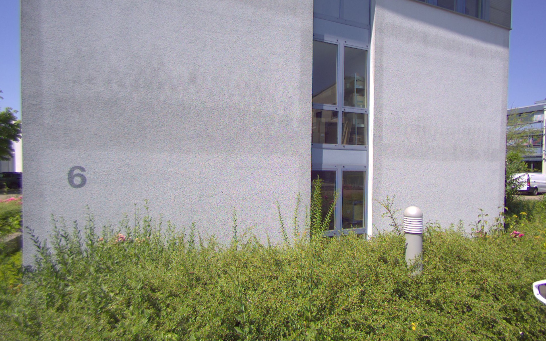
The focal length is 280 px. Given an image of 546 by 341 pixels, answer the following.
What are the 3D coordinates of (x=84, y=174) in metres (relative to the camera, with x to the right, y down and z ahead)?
(-3.55, 0.04, 5.22)

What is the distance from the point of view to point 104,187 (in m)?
5.36

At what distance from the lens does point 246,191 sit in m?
6.39

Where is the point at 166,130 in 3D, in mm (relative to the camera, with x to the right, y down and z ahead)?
(-2225, -830, 5739)

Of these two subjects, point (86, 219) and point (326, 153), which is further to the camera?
point (326, 153)

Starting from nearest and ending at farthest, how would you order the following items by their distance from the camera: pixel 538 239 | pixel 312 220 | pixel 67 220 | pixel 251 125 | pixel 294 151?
pixel 538 239
pixel 67 220
pixel 251 125
pixel 294 151
pixel 312 220

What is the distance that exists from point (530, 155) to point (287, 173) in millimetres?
45991

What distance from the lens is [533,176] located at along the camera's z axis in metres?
24.7

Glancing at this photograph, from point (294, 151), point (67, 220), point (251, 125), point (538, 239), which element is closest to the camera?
point (538, 239)

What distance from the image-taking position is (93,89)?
17.1 ft

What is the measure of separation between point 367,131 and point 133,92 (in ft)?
19.1

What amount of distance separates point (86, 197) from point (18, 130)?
1521mm

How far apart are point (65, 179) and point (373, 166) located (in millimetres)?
7074

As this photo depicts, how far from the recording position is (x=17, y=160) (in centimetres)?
487

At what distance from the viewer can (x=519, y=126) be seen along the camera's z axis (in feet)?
127

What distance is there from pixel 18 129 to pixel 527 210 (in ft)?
58.4

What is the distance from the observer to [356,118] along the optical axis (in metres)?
7.95

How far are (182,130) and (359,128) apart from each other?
4970 mm

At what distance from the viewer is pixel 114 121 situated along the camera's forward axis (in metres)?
5.36

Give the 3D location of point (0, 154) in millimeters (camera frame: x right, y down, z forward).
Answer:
(-22003, -1365, 22429)

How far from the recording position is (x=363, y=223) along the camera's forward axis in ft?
25.6

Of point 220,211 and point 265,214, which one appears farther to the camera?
point 265,214

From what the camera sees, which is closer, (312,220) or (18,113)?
(18,113)
